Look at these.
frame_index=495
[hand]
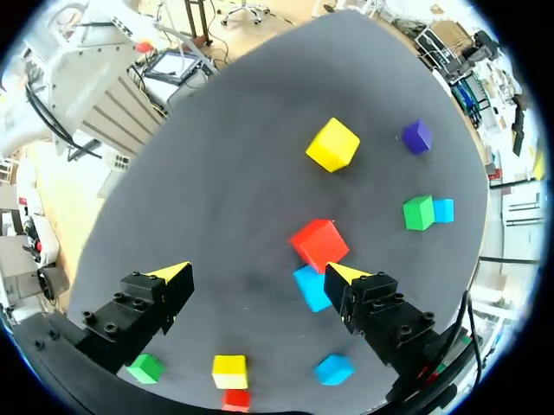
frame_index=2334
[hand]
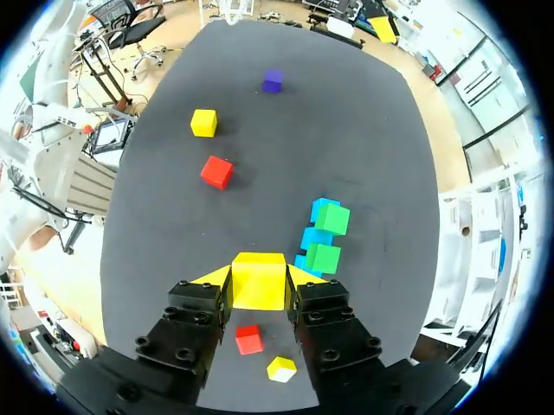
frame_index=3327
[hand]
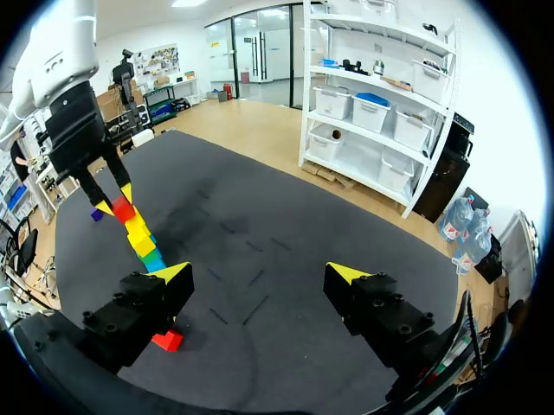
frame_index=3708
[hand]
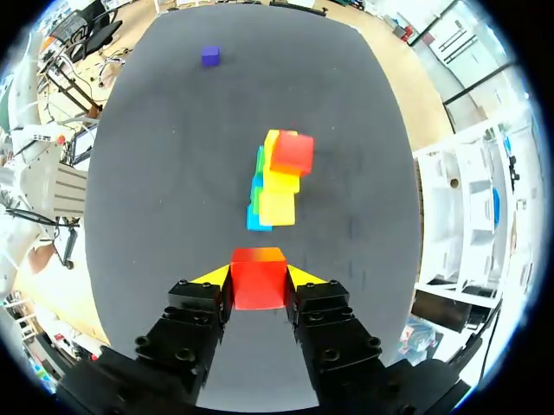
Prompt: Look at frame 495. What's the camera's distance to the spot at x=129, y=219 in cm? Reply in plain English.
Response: 13.5 centimetres.

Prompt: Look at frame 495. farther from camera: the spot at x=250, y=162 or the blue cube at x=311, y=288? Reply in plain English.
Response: The spot at x=250, y=162 is the farther one.

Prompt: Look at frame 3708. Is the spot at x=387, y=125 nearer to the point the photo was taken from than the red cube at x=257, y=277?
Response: No.

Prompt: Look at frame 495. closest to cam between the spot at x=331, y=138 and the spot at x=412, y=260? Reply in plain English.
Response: Closer: the spot at x=331, y=138

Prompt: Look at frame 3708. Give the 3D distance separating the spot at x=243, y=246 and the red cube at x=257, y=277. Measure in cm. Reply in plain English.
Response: Best guess: 15.6 centimetres.

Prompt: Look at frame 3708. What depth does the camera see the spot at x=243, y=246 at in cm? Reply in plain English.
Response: Maybe 24.4 centimetres.

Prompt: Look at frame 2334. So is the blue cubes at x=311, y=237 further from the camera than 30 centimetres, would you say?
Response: No.

